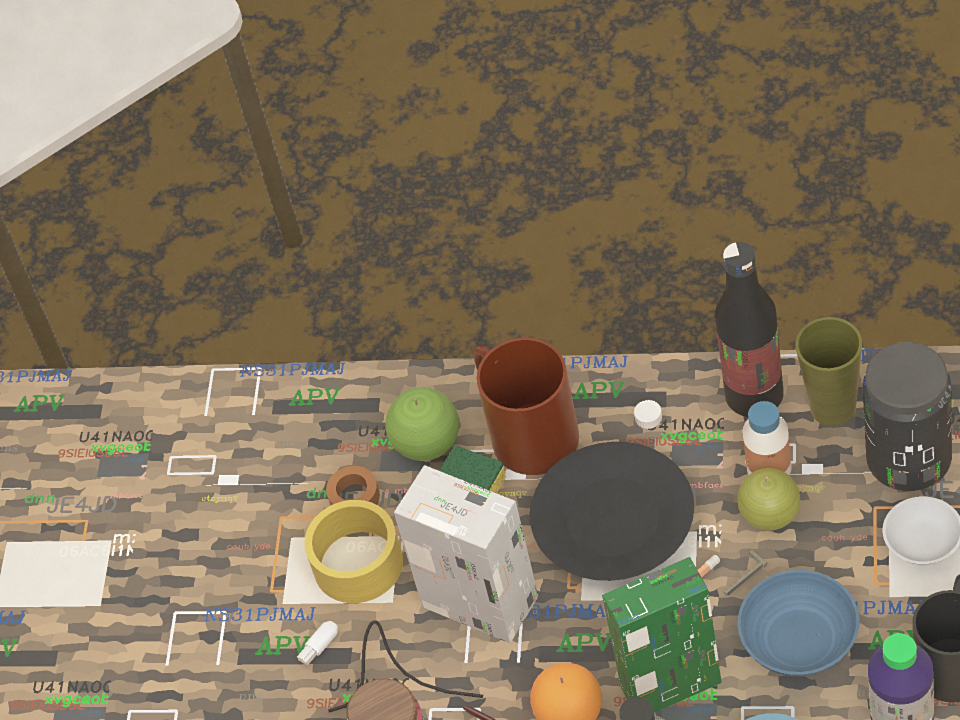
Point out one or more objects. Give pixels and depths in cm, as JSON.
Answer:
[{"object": "box", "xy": [467, 553], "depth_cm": 262.9}]

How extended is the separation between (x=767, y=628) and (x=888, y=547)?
0.142 meters

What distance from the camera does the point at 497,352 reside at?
2816 millimetres

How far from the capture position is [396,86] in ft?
13.433

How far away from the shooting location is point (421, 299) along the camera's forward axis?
3.857 meters

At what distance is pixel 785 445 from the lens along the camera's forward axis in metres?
2.764

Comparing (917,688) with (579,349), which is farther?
(579,349)

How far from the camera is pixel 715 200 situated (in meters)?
3.886

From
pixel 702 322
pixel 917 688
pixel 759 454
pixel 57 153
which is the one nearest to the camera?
pixel 917 688

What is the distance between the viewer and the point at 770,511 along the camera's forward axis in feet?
8.971

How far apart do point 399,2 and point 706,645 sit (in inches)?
70.70

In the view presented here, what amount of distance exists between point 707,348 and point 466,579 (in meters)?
1.133

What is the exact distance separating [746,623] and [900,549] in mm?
173

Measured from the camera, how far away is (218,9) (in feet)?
11.786

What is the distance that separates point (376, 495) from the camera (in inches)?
112.26

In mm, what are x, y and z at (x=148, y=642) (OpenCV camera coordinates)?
(-330, 281, 2801)

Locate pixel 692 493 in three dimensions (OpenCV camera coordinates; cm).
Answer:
(21.1, 13.2, 279.3)

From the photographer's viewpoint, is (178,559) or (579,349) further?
(579,349)
